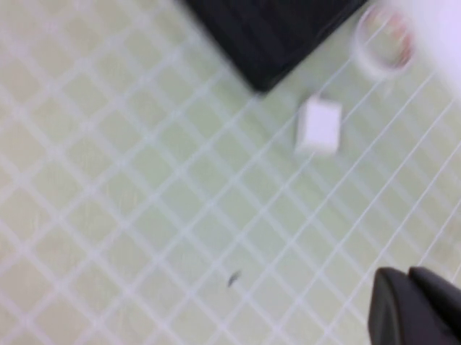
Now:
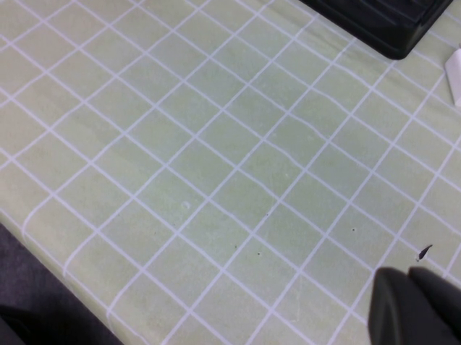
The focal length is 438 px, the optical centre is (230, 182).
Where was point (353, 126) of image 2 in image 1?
[203, 158]
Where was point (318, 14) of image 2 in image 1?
[196, 34]
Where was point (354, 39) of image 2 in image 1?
[225, 68]
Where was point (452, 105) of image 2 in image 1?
[293, 146]
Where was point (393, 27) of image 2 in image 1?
[257, 69]
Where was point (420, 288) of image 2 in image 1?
on the gripper
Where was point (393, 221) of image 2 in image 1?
[215, 249]
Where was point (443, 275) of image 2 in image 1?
[243, 297]
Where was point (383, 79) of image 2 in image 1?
[241, 114]
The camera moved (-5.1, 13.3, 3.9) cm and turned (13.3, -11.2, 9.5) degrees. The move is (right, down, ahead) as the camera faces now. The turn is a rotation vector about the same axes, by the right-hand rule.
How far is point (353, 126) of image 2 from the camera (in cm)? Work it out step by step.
In image 1: (203, 158)
Lens distortion: small
Without the rotation = (203, 158) rotated by (-13.3, 11.2, -9.5) degrees = (294, 258)
Shift in y = 258 − 126 = 132 px
Pixels from centre = 258 − 182 = 76 px
Depth = (focal length × move down − pixels from centre × move ahead) / shift = (438 × 13.3 − 76 × 3.9) / 132 = (5825.4 − 296.4) / 132 = 5529 / 132 = 41.9 cm
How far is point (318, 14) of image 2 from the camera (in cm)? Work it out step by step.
In image 1: (196, 34)
Lens distortion: small
Without the rotation = (196, 34) rotated by (-13.3, 11.2, -9.5) degrees = (267, 141)
Shift in y = 141 − 14 = 127 px
Pixels from centre = 141 − 182 = -41 px
Depth = (focal length × move down − pixels from centre × move ahead) / shift = (438 × 13.3 − (-41) × 3.9) / 127 = (5825.4 − (-159.9)) / 127 = 5985.3 / 127 = 47.1 cm
